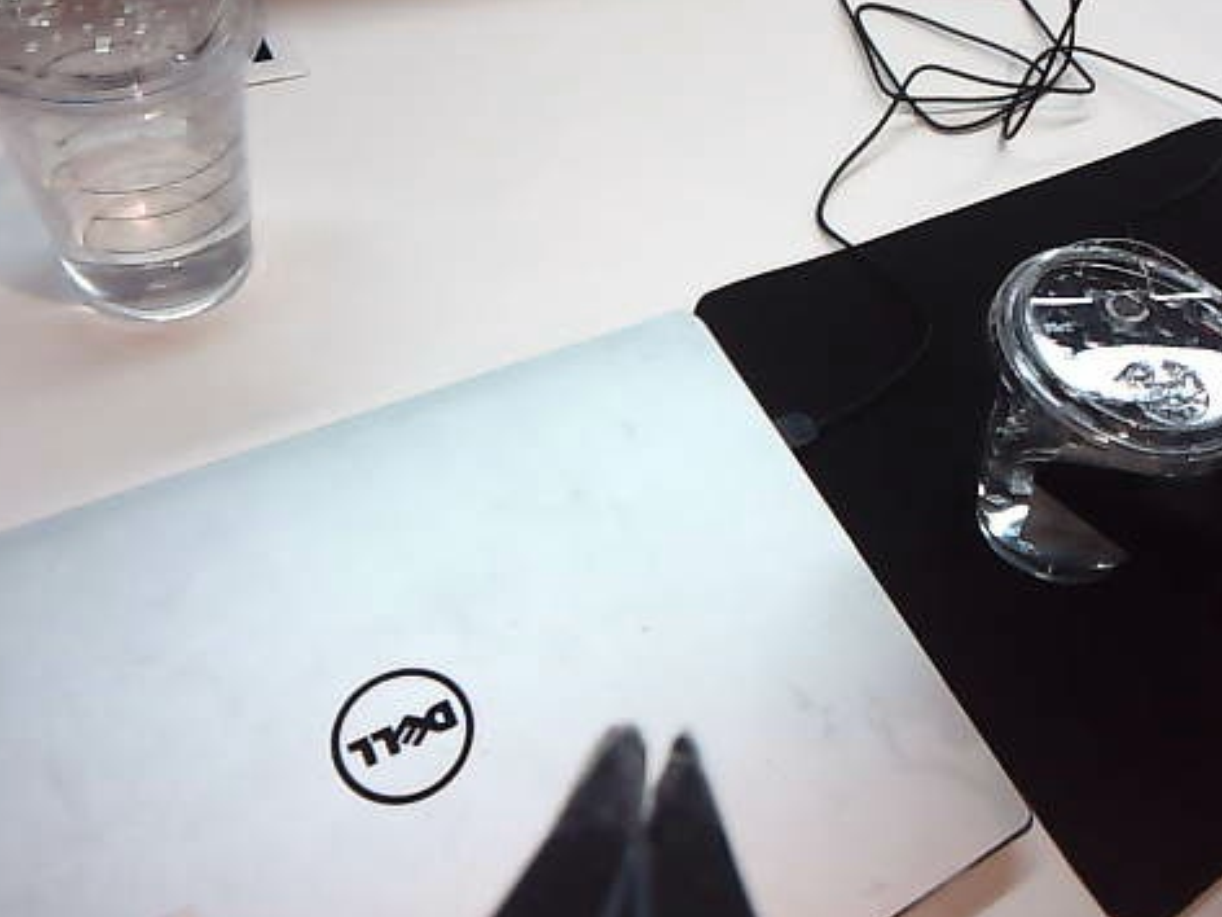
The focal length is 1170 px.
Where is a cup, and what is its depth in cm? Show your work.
Location: (99, 37)
Edges: (20, 172), (256, 37)
Apparent span = √((256 − 20)² + (172 − 37)²) = 272 px
True span ≈ 8.7 cm
Depth = focal length × true span ÷ apparent span = 1170 × 8.7 ÷ 272 = 37.4 cm
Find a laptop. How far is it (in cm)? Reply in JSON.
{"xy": [311, 677], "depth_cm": 35.8}
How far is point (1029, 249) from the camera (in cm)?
56.9
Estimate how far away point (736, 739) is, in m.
0.371
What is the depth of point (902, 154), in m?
0.605
